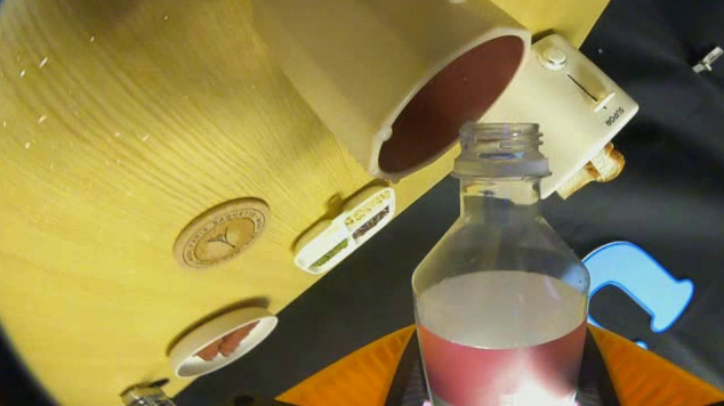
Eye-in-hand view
1. depth from camera for pixel (400,14)
In centimetres, please. A rough figure will do.
approximately 10 centimeters
2. Looking at this photo, what's the depth of the round wooden coaster seen at (223,234)? In centimetres, please. A rough figure will do.
approximately 28 centimeters
3. Estimate depth: pixel (434,89). In centimetres, please. A rough figure will do.
approximately 16 centimeters
4. In this picture, how far from the camera is the toaster seen at (574,108)? In centimetres, please. A rough figure will do.
approximately 36 centimeters
5. Let me know whether the cream wooden-handled cup seen at (386,48) is farther from the camera than 15 centimeters. Return a boolean.
false
6. Check which of pixel (442,210) and pixel (548,324) is farther from the camera.
pixel (442,210)
